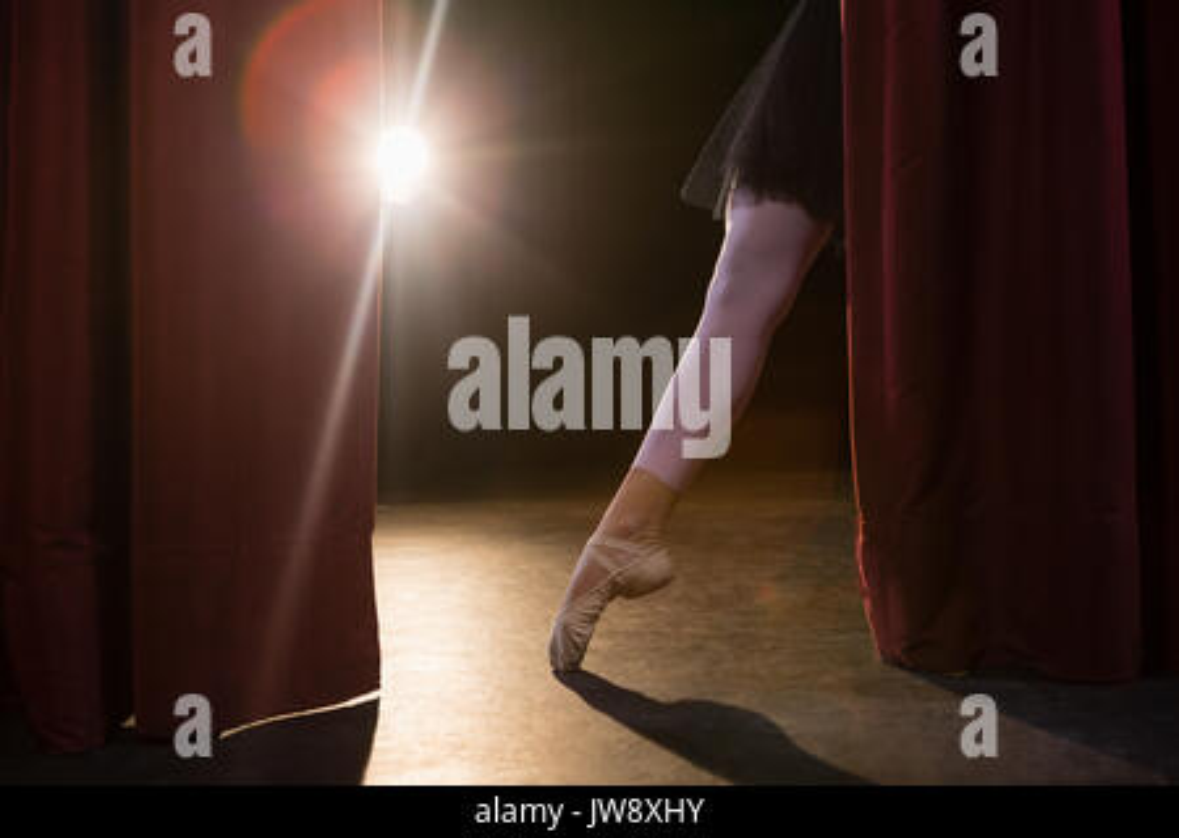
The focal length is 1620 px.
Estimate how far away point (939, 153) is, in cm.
220.5
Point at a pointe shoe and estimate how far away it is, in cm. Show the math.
Position in the image: (603, 590)
Edge pixels: (548, 658), (651, 540)
Apparent span = sqrt((651 - 548)**2 + (658 - 540)**2) = 157 px
Real span ~ 21.0 cm
Depth = focal length * real span / apparent span = 1620 * 21.0 / 157 = 216.7 cm
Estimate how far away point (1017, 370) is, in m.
2.188
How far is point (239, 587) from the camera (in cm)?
199.4
